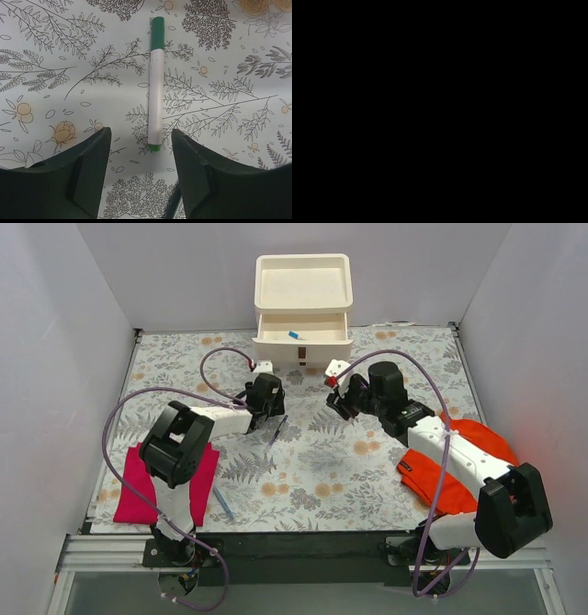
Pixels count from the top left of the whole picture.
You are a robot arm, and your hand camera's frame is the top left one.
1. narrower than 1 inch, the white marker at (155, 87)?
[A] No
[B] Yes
B
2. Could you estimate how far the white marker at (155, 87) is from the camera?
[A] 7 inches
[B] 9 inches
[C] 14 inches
A
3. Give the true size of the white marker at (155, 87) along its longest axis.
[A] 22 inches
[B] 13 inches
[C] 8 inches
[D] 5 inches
D
